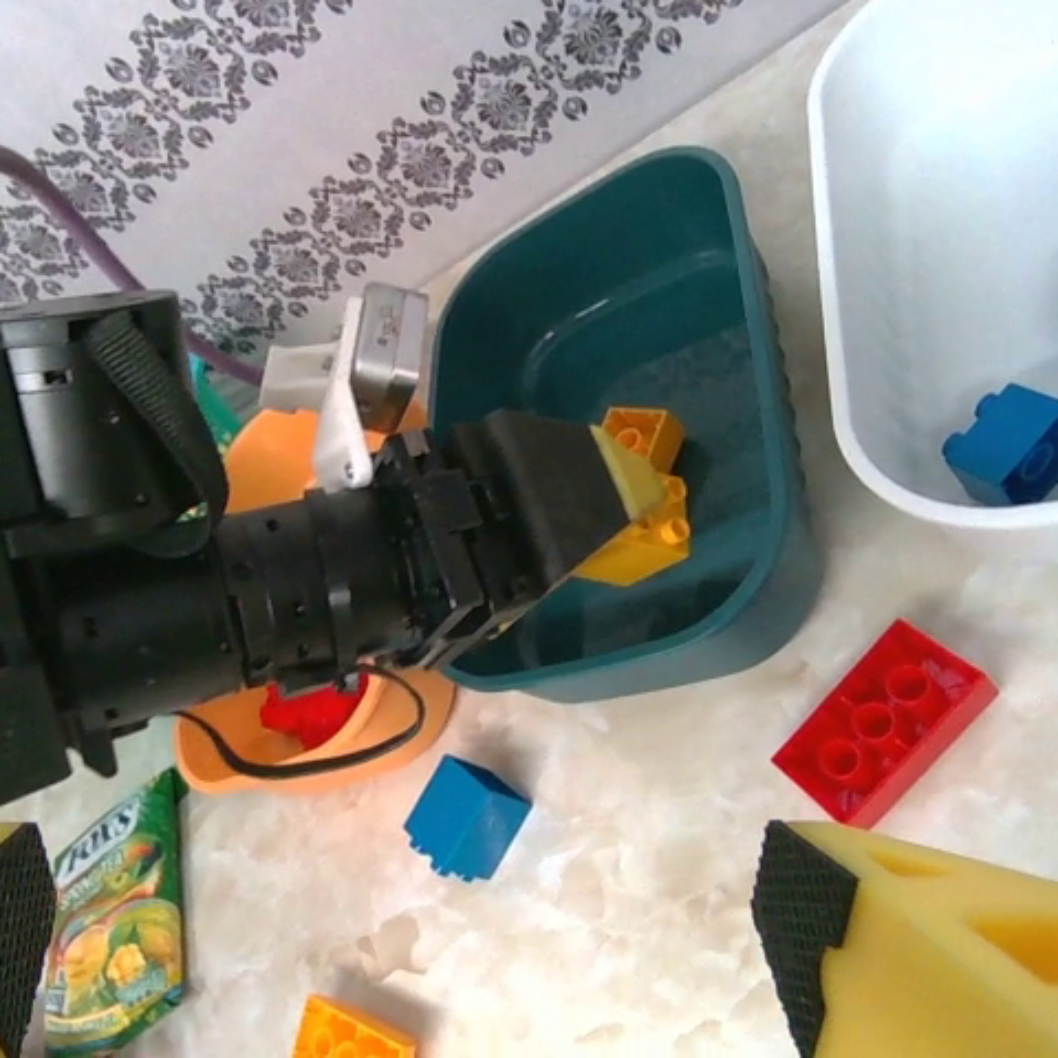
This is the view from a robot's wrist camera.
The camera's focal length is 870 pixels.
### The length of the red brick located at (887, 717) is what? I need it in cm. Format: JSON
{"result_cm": 6.4}

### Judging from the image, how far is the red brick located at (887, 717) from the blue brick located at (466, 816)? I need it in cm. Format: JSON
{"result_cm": 16.6}

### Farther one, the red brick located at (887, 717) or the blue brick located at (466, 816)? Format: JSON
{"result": "blue brick"}

